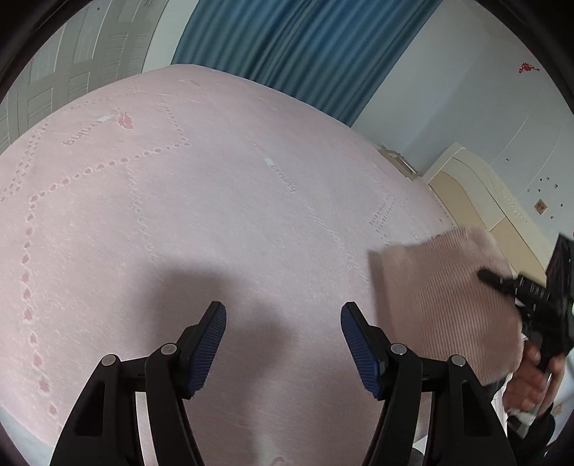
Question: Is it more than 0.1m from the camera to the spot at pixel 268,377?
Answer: Yep

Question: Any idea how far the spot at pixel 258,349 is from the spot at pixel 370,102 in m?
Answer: 2.351m

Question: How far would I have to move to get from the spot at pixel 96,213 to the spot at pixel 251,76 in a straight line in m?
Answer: 1.977m

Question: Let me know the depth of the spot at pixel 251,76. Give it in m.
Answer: 1.517m

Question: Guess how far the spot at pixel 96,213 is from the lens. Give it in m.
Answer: 0.217m

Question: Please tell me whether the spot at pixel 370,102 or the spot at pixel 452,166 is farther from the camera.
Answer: The spot at pixel 370,102

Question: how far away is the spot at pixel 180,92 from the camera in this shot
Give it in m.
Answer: 0.575m

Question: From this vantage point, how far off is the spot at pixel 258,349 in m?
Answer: 0.219m

